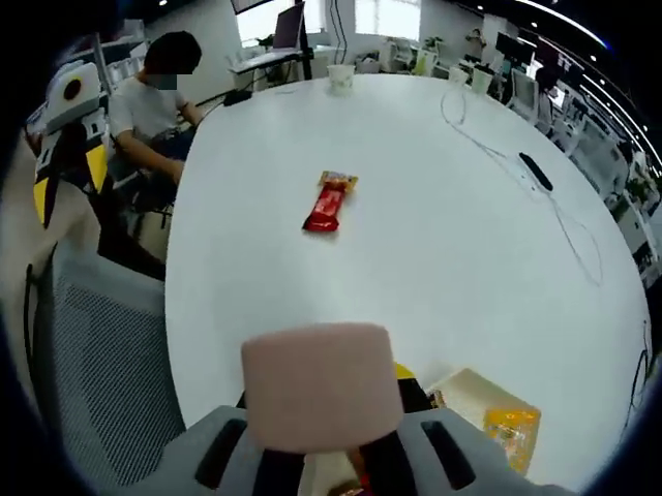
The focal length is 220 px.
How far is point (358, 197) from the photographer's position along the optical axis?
25.5 cm

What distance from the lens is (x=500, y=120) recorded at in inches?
17.58

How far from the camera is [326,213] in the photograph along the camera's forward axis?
0.23 metres

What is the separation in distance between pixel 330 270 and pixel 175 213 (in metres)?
0.26

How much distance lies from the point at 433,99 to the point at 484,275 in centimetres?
56.8

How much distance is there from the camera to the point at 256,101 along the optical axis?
0.49m

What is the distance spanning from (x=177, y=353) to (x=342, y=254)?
204mm

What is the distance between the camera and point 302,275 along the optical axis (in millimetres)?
206

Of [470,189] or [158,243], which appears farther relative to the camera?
[158,243]

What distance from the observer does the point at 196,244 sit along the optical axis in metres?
0.23

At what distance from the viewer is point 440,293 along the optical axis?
0.19 meters

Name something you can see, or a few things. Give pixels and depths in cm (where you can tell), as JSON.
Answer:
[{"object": "cup", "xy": [341, 74], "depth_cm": 40.9}, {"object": "white cable", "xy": [560, 218]}, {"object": "white table", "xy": [434, 269], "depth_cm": 20.3}, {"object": "grey mesh chair", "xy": [93, 372]}, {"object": "tan container", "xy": [471, 399], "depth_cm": 12.8}, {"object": "red snack bar", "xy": [329, 203], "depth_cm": 23.2}]

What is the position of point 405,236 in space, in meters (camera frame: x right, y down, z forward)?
(0.075, -0.021, 0.224)

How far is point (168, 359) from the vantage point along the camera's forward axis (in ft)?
0.57

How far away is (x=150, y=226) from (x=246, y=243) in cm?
160.1

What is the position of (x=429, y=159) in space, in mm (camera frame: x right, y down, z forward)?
(148, -151, 297)

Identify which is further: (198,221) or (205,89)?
(205,89)
